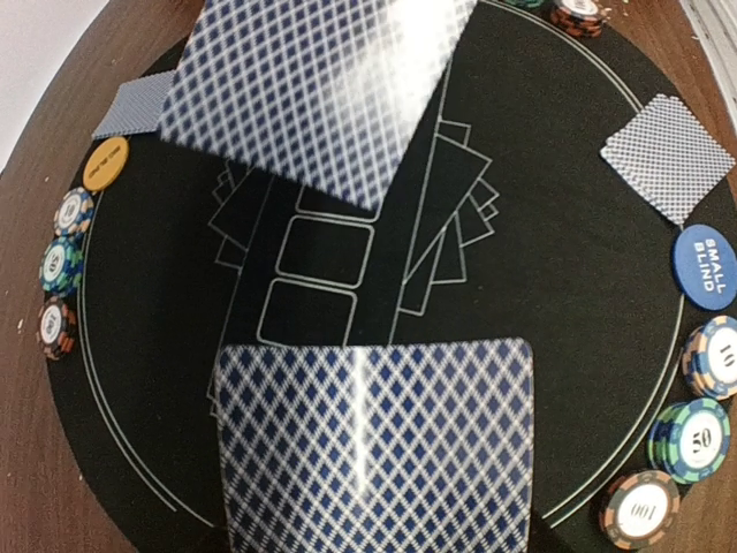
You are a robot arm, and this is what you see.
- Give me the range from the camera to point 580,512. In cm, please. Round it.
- It's roughly 14 cm from the lens.
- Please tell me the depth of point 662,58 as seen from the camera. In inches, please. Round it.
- Estimated at 8 in.
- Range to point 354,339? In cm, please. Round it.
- Approximately 18 cm.
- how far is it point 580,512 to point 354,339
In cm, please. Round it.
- Around 14 cm.
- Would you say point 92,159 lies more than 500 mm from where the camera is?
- No
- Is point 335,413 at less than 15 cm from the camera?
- Yes
